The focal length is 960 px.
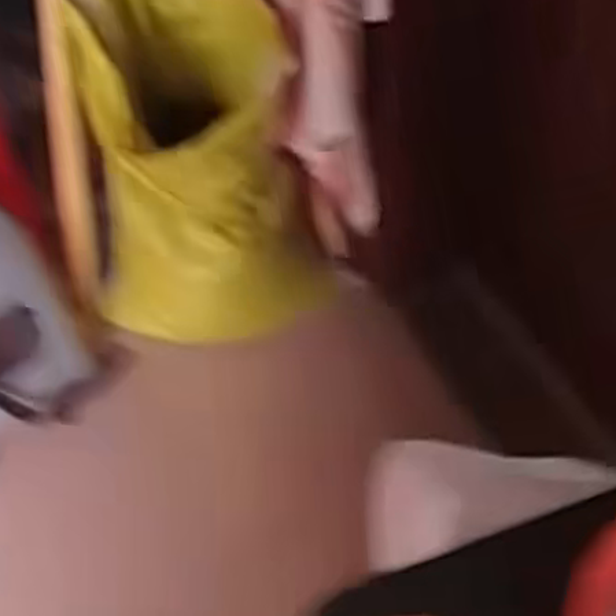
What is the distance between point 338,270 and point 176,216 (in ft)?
1.24

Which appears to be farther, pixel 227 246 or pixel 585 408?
pixel 585 408

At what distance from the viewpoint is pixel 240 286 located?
147.4 centimetres

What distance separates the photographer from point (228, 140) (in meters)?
1.21

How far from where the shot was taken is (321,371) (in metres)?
1.57

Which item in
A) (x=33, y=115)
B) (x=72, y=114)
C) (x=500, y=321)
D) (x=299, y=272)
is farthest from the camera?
(x=33, y=115)

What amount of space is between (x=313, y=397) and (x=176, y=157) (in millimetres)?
459

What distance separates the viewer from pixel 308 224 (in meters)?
1.58

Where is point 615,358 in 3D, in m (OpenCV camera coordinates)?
(0.518, 0.085, 1.594)

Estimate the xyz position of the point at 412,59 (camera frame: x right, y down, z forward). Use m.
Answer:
(0.140, -0.329, 1.311)

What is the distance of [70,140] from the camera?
139.5 centimetres

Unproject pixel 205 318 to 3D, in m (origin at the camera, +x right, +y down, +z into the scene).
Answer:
(-0.163, 0.019, 1.525)

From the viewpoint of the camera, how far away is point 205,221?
53.10 inches

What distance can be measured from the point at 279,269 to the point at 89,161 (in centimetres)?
31.4

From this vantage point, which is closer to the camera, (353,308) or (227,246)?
(227,246)

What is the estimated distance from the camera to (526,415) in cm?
163.3

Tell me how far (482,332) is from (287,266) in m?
0.40

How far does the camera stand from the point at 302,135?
133.9 cm

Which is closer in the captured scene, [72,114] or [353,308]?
[72,114]

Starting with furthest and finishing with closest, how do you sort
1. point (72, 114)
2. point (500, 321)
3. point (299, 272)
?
point (500, 321)
point (299, 272)
point (72, 114)

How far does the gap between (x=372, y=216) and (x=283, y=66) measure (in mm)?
365

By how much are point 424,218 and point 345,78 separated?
292 millimetres

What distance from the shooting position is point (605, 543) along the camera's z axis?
422 millimetres
